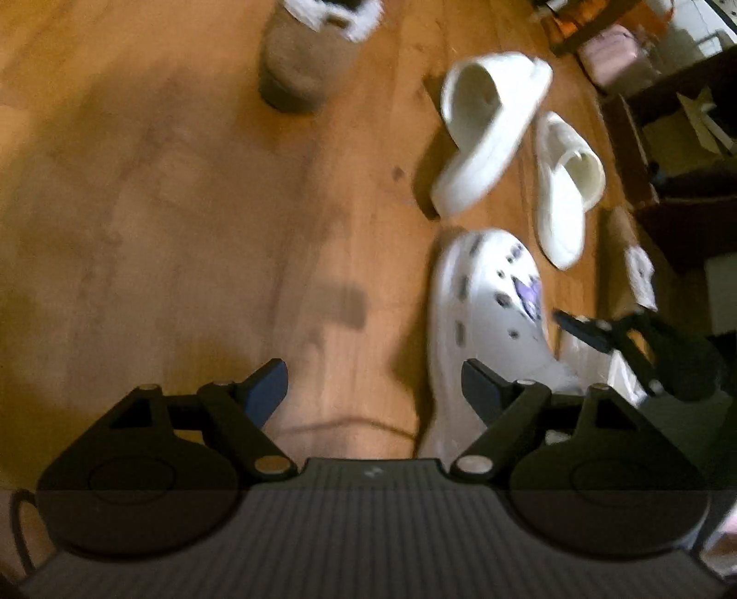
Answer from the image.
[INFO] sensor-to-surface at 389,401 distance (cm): 28
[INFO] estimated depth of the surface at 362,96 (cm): 30
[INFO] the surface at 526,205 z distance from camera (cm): 41
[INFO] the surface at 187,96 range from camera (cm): 22
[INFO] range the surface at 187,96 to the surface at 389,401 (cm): 31
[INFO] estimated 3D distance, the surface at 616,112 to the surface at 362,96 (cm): 79
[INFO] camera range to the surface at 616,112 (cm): 64
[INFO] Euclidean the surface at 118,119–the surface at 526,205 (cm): 46
